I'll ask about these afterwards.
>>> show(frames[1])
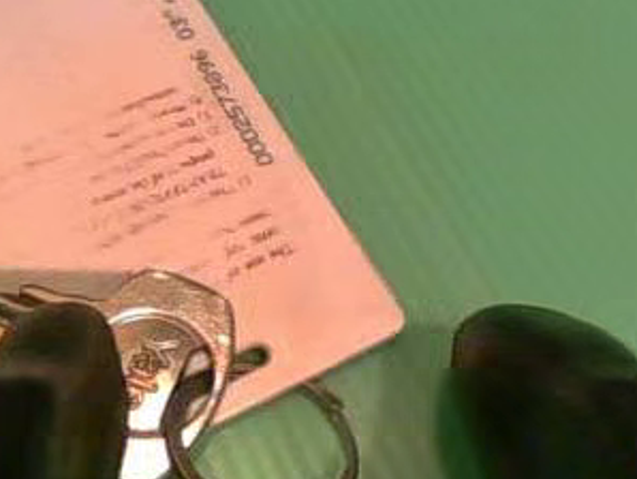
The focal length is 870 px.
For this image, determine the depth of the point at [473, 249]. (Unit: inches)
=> 5 inches
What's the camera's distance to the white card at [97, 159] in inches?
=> 5 inches
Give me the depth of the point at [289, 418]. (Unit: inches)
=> 4 inches
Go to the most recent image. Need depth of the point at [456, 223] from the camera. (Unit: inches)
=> 5 inches
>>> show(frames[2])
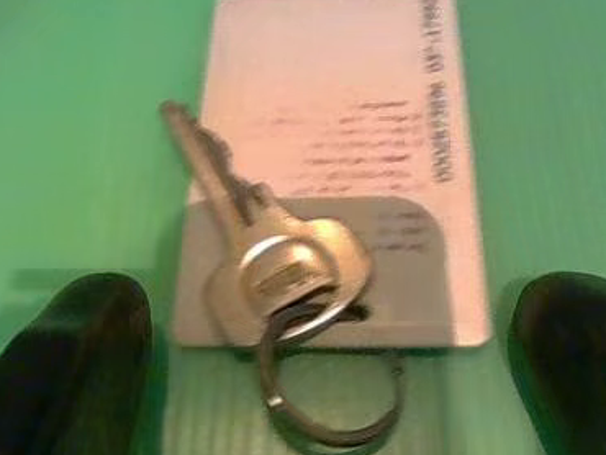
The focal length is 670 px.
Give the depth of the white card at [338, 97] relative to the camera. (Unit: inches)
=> 5 inches
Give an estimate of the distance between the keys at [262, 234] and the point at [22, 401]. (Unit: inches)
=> 2 inches
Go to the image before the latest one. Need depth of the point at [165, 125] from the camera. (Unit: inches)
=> 5 inches
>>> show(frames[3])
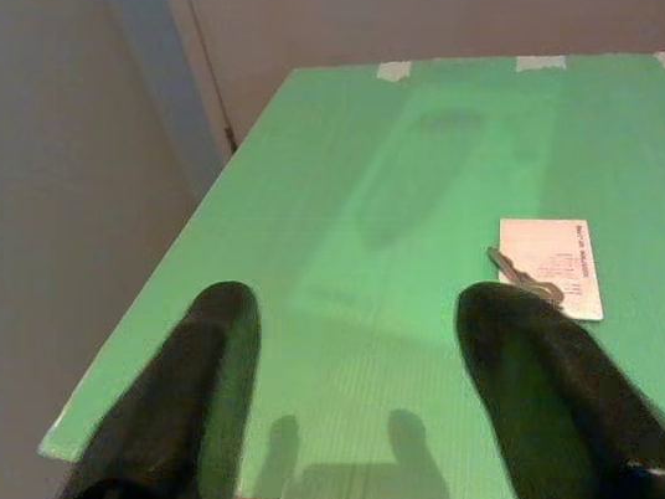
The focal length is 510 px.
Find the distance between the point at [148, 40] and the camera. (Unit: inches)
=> 36 inches
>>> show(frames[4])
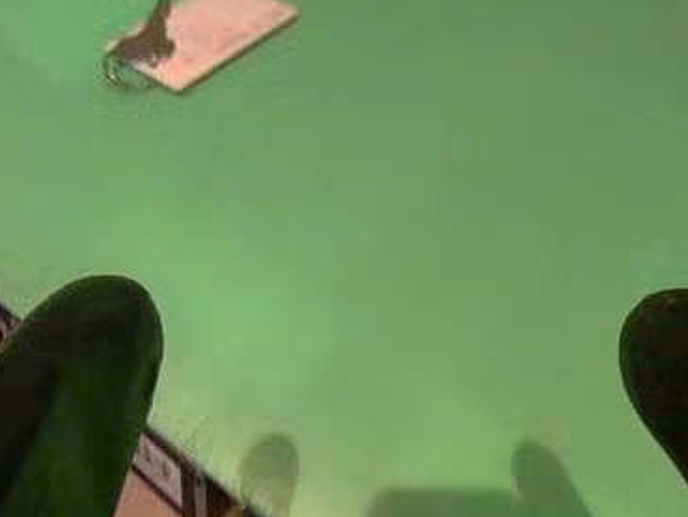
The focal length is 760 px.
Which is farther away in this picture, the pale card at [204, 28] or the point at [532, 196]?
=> The pale card at [204, 28]
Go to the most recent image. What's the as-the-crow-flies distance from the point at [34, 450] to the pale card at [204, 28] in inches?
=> 12 inches
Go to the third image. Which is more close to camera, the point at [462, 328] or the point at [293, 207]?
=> The point at [462, 328]
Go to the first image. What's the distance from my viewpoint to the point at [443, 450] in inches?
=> 4 inches
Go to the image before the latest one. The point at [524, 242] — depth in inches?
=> 12 inches
